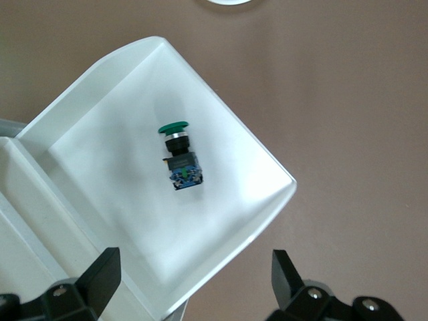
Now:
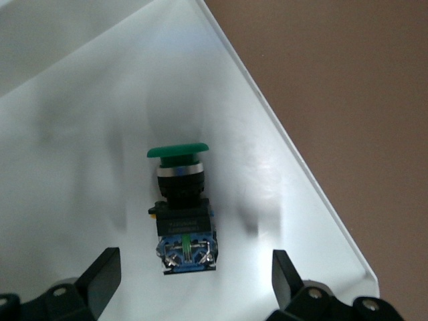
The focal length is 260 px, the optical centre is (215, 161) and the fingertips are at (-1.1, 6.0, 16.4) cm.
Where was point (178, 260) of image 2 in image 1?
[181, 182]
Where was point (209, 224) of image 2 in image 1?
[194, 160]
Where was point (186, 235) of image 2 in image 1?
[183, 168]
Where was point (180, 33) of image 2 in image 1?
[165, 69]
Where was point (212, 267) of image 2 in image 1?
[200, 182]
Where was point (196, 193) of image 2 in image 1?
[185, 146]
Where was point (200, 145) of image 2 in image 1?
[183, 122]
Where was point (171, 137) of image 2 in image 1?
[169, 123]
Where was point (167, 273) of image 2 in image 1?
[177, 189]
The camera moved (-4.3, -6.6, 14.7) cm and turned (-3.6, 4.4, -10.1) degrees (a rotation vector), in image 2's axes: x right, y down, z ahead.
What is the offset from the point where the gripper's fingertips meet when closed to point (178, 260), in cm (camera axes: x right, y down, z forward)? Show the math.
In image 1: (181, 182)
Lens distortion: small
Without the rotation = (181, 182) rotated by (3.6, -4.4, 10.1) degrees = (159, 158)
Shift in y = 158 - 260 = -102 px
Pixels from centre = 158 - 161 = -3 px
Depth = (focal length * move down - pixels from centre * move ahead) / shift = (260 * (-6.6) - (-3) * 14.7) / (-102) = (-1716 - (-44.1)) / (-102) = -1671.9 / (-102) = 16.4 cm
Right of the camera = (x - centre x) * depth / focal length = (178 - 215) * 16.4 / 260 = -2.3 cm
Down from the camera = (y - centre y) * depth / focal length = (260 - 161) * 16.4 / 260 = 6.2 cm
Offset = (right, down, depth) - fingertips = (-2.3, 6.2, 16.4) - (-1.1, 6.0, 16.4) = (-1.2, 0.2, 0.0) cm
Would closing now pinch that exact spot? yes
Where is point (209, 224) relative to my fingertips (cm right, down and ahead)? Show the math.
In image 1: (194, 160)
Lens distortion: small
Without the rotation = (194, 160) rotated by (3.6, -4.4, 10.1) degrees = (176, 138)
Shift in y = 138 - 224 = -86 px
Pixels from centre = 138 - 161 = -23 px
Depth = (focal length * move down - pixels from centre * move ahead) / shift = (260 * (-6.6) - (-23) * 14.7) / (-86) = (-1716 - (-338.1)) / (-86) = -1377.9 / (-86) = 16.0 cm
Right of the camera = (x - centre x) * depth / focal length = (209 - 215) * 16.0 / 260 = -0.4 cm
Down from the camera = (y - centre y) * depth / focal length = (224 - 161) * 16.0 / 260 = 3.9 cm
Offset = (right, down, depth) - fingertips = (-0.4, 3.9, 16.0) - (-1.1, 6.0, 16.4) = (0.7, -2.1, -0.4) cm
Would closing now pinch that exact spot? no
